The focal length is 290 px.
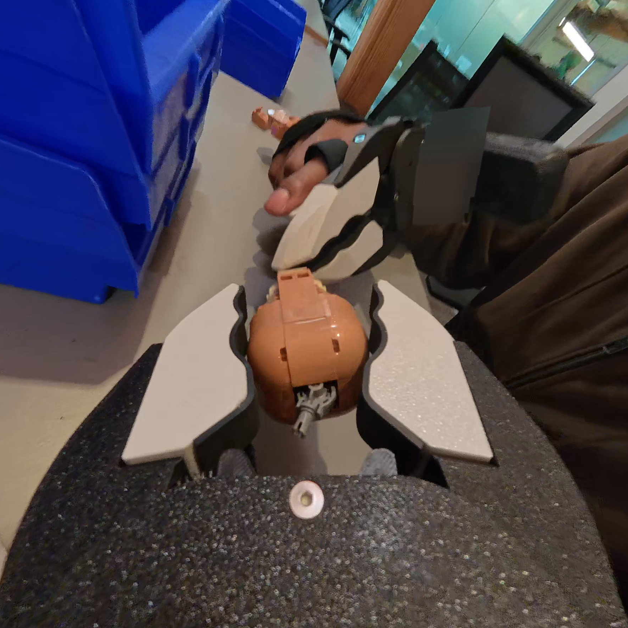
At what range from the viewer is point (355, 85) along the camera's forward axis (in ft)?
4.426

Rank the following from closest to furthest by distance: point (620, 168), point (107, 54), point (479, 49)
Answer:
point (107, 54) < point (620, 168) < point (479, 49)

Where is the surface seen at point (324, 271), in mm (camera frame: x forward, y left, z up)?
(173, -6, 26)

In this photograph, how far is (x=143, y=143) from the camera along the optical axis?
0.088 m

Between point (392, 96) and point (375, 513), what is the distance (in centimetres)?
174.9

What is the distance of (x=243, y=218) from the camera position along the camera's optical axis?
0.881 feet

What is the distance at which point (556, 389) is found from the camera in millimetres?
295

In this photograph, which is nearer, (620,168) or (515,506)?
(515,506)

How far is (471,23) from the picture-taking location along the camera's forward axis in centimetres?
278.3

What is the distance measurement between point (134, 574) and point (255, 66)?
76.0 centimetres

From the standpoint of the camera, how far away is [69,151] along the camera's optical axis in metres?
0.088

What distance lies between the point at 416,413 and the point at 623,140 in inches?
17.09

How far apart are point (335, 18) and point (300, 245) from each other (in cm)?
403.1

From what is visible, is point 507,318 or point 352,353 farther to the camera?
point 507,318

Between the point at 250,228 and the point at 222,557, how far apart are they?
256mm

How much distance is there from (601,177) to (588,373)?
20.6cm

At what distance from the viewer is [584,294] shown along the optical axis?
0.929 ft

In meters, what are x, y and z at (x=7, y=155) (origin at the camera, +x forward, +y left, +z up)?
(0.084, 0.094, 0.049)

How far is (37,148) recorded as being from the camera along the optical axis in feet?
0.272

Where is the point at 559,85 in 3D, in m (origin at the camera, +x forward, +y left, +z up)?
(0.604, -0.523, 0.488)

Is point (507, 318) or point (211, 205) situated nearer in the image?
point (211, 205)

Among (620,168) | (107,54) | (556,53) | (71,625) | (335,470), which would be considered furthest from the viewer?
(556,53)

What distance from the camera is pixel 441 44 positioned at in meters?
3.037
